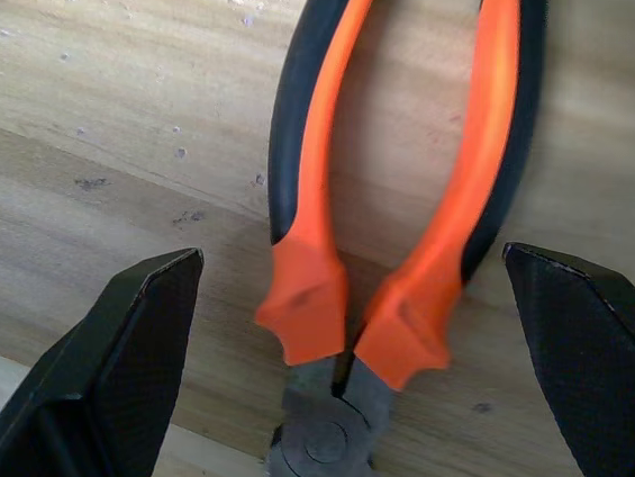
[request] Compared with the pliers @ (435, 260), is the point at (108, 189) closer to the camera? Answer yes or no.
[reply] No
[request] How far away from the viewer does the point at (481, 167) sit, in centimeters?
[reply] The depth is 9.0 cm.
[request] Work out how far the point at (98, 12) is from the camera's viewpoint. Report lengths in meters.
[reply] Roughly 0.109 m from the viewpoint.
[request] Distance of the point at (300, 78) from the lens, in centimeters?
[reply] The camera is 9.0 cm from the point at (300, 78).
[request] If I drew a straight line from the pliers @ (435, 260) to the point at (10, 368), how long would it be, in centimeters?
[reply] It comes to 11.4 cm.
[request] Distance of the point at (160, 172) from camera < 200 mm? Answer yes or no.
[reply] Yes
